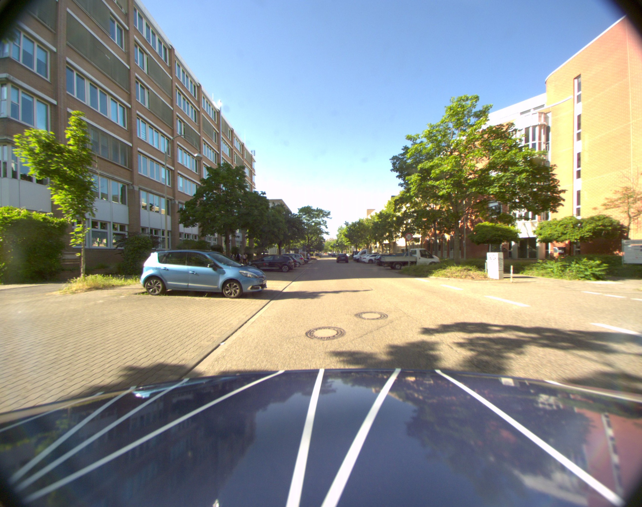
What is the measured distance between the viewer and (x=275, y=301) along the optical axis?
27.2 ft

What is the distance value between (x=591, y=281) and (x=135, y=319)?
758 inches

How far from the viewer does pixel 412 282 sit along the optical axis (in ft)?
39.4

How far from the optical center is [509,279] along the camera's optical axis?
480 inches

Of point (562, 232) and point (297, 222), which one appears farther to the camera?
point (297, 222)

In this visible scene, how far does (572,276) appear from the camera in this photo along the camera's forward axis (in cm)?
1204

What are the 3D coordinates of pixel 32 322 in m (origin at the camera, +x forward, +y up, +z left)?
(4.90, -1.44, 6.29)

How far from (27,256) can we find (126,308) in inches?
358

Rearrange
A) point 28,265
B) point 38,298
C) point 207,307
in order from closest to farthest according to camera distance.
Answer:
point 207,307, point 38,298, point 28,265

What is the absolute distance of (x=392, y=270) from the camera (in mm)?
19741

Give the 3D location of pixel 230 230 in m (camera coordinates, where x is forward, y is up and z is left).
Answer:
(20.92, 2.41, 8.48)

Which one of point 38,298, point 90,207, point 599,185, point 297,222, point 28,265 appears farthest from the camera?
point 297,222

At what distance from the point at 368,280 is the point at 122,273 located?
15024mm

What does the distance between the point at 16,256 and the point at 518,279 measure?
24294 millimetres

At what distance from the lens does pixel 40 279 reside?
11.0 m

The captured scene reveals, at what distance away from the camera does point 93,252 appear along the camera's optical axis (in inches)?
658

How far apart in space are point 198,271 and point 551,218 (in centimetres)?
3157

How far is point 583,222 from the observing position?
1839 cm

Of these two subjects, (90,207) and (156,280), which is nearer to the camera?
(156,280)

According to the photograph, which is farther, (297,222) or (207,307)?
(297,222)

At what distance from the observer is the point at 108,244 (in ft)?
59.3

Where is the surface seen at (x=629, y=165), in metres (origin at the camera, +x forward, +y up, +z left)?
(17.37, 6.93, -23.66)

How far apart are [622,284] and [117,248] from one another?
2990 cm
